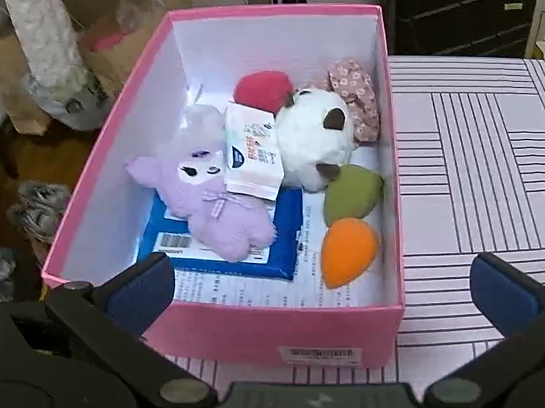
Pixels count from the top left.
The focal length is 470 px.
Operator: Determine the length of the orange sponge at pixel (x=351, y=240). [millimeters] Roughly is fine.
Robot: 54
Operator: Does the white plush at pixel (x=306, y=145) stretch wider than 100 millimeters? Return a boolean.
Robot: False
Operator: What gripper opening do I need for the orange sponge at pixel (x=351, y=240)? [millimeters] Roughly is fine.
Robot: 38
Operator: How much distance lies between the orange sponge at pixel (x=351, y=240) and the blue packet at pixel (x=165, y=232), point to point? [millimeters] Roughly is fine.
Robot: 146
